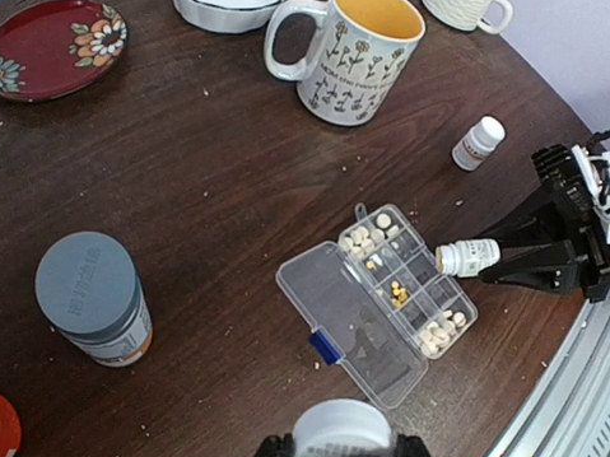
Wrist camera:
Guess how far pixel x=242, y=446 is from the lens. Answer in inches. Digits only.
10.4
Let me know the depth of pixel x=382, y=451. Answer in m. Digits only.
0.083
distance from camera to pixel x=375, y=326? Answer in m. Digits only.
0.324
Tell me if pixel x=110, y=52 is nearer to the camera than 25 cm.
No.
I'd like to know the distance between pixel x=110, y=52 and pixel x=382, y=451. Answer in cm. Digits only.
41.9
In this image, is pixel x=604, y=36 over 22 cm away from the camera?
Yes.
